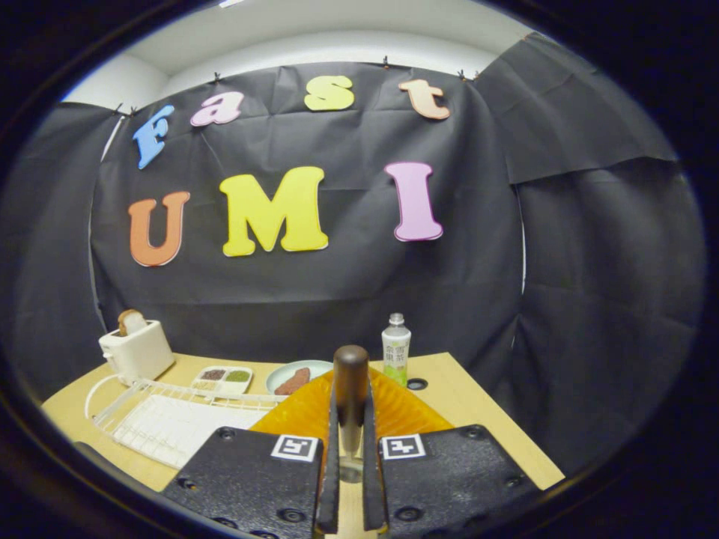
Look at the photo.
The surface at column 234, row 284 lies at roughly 27 inches from the camera.
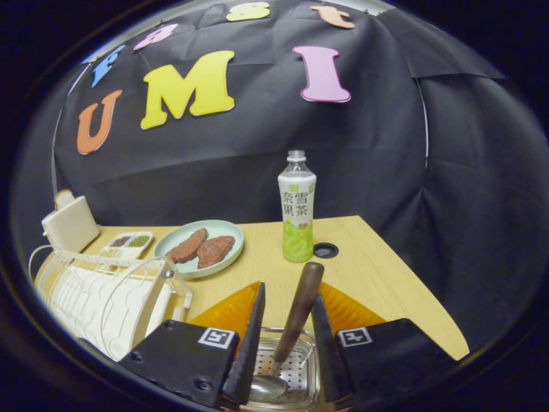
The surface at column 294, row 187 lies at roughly 10 inches from the camera.
